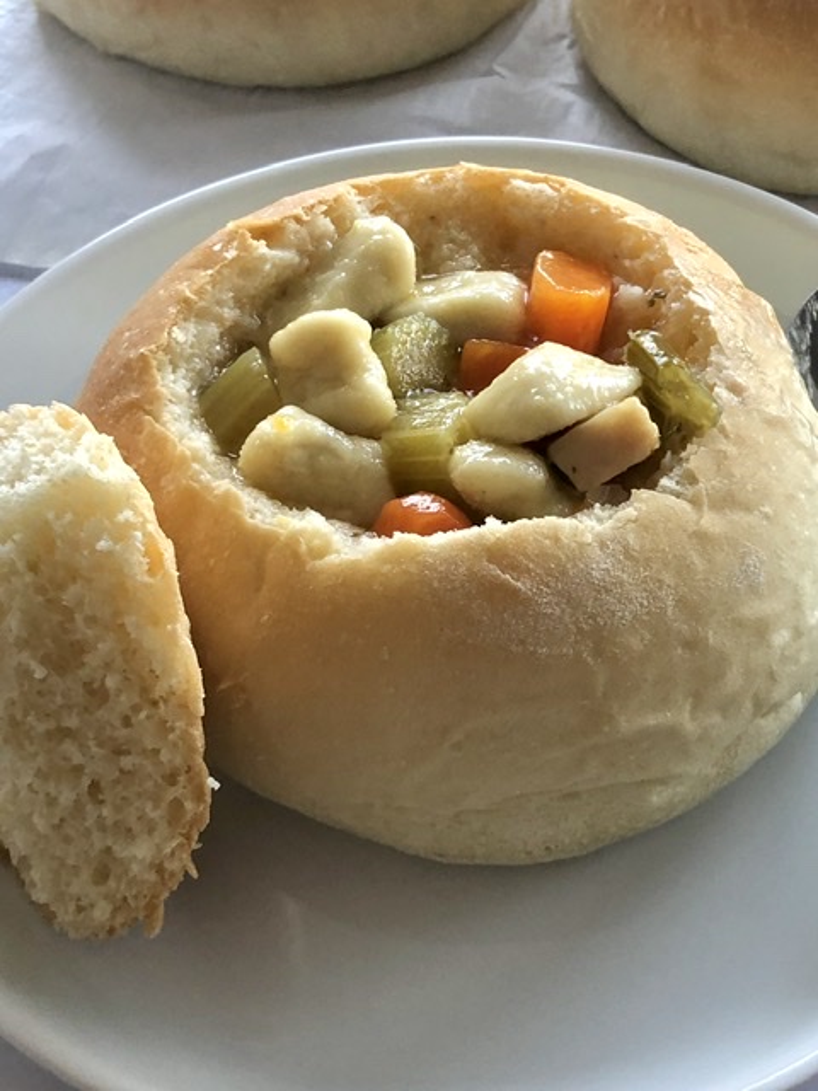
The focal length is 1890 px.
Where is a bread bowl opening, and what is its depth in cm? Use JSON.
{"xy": [443, 360], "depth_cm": 35.4}
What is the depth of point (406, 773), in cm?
31.2
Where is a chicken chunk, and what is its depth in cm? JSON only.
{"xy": [605, 444], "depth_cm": 32.7}
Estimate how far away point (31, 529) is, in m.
0.301
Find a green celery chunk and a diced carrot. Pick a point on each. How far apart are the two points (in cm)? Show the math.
Green celery chunk: pixel (670, 387), depth ≈ 33.3 cm
Diced carrot: pixel (568, 300), depth ≈ 35.2 cm
Difference across the image ≈ 2.4 cm
Depth difference = 35.2 - 33.3 = 1.9 cm
Distance = √(difference across the image² + depth difference²) = √(2.4² + 1.9²) = 3.1 cm
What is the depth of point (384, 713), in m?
0.310
